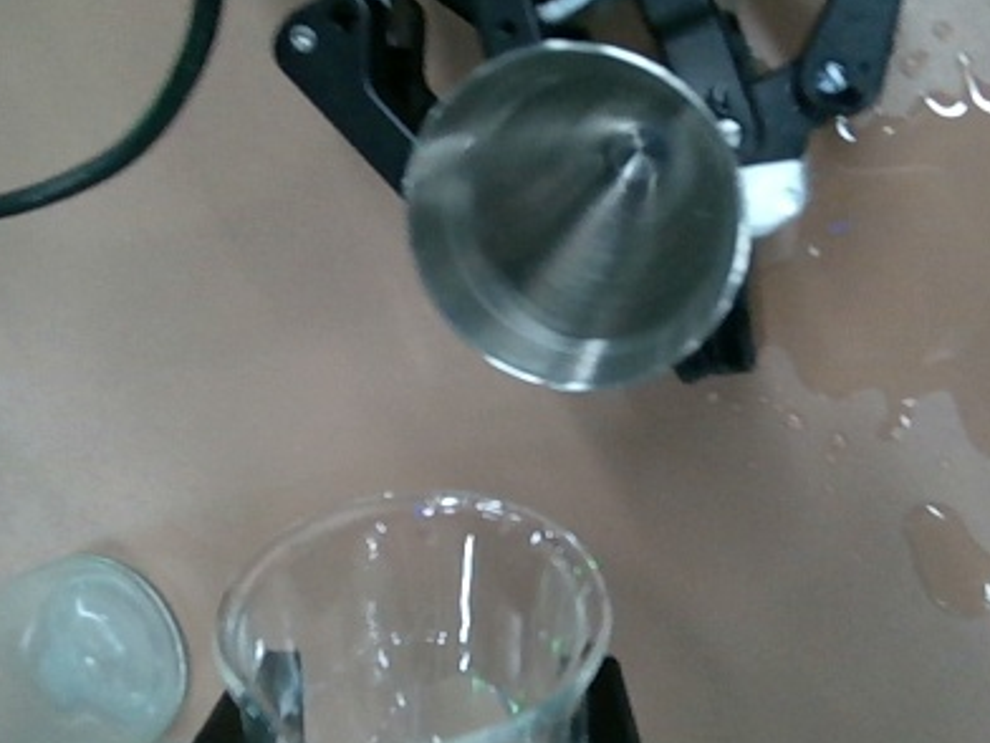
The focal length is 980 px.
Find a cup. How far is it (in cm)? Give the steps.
Pixel: (577, 213)
Edges: (574, 44), (574, 390)
Size in the image = 390 - 44 = 346 px
True size ≈ 5.4 cm
Depth = focal length × true size / size in the image = 980 × 5.4 / 346 = 15.3 cm
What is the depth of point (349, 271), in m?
0.290
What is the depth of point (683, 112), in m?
0.148
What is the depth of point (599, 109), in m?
0.156
